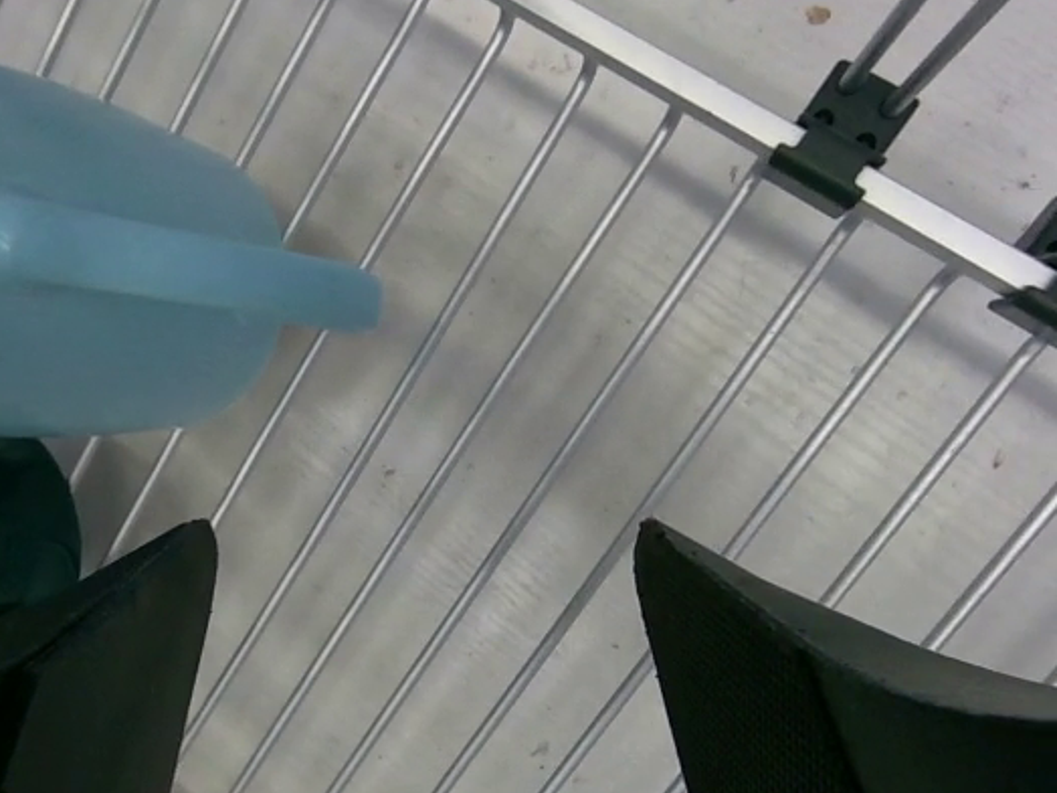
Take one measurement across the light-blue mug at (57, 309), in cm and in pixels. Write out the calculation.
Actual span ≈ 7.1 cm
Opposite edges: (45, 434), (79, 93)
Apparent span = √((79 − 45)² + (434 − 93)²) = 343 px
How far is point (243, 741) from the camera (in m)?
0.284
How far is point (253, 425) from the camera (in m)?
0.273
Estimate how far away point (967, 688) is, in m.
0.069
